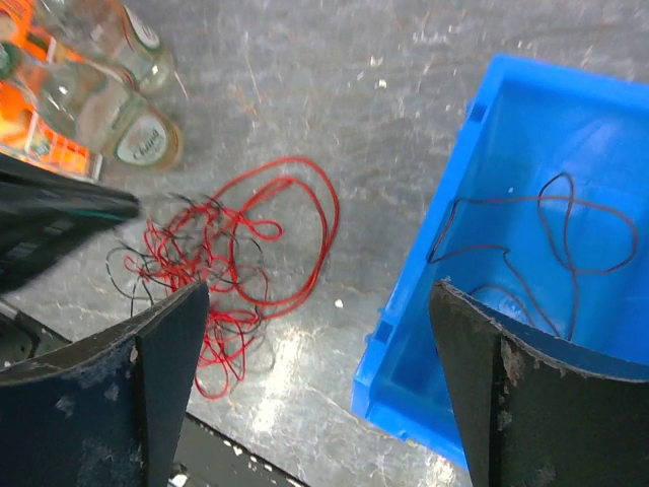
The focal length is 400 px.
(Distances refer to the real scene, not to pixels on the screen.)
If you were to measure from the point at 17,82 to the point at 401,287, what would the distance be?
298 millimetres

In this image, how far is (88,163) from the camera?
1.432ft

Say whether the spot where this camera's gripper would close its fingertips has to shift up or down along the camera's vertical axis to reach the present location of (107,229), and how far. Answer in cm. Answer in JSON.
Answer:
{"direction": "up", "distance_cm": 2.6}

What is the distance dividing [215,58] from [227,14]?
0.168ft

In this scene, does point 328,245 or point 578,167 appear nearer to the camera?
point 578,167

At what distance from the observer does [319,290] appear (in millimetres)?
350

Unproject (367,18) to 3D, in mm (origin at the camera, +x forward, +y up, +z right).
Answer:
(375, 215, 43)

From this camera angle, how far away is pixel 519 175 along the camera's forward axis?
0.31 m

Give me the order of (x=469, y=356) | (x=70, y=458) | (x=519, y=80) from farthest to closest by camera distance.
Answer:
(x=519, y=80) → (x=469, y=356) → (x=70, y=458)

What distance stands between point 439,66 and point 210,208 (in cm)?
25.2

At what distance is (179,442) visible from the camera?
366mm

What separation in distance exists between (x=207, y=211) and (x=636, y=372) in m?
0.37

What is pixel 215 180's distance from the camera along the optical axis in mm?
399

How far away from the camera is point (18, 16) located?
355 millimetres

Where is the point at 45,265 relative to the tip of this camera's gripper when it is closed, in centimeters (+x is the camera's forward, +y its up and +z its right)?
(5.5, 0.7, -14.2)

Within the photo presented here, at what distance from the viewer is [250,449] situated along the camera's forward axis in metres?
0.35

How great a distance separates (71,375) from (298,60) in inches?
15.03

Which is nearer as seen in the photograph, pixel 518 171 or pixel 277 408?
pixel 518 171

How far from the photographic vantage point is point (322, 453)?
0.33 m

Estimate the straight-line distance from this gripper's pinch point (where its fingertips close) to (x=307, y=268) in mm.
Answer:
208

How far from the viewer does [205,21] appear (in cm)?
43.3

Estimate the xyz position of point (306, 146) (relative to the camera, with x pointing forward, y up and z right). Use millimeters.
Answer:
(374, 92, -15)

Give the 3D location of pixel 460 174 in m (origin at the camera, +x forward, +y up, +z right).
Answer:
(0.220, 0.039, 0.077)

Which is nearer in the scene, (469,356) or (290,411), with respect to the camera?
(469,356)

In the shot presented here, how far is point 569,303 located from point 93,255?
456 mm

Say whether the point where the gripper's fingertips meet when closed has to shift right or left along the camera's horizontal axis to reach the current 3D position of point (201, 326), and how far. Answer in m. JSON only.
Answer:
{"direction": "left", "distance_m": 0.041}

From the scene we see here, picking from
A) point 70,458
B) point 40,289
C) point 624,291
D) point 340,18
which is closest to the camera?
point 70,458
